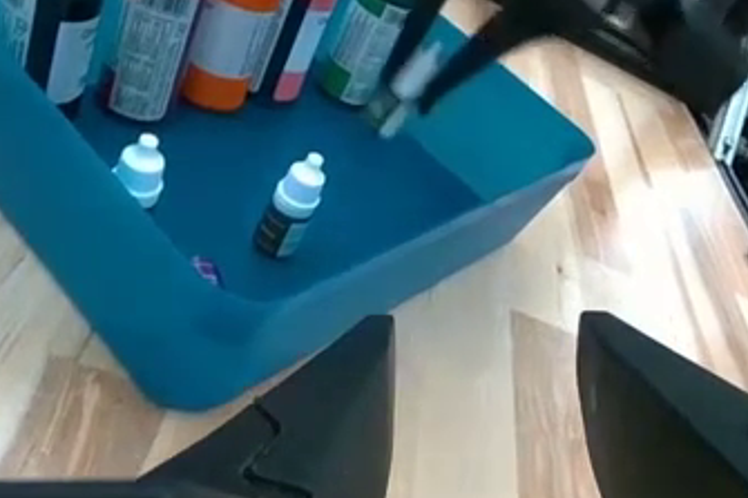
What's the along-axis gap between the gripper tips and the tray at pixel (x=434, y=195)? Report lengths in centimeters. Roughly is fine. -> 29
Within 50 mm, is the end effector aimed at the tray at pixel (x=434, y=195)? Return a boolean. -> False
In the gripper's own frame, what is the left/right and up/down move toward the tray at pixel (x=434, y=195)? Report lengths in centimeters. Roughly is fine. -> 1 left, 7 down
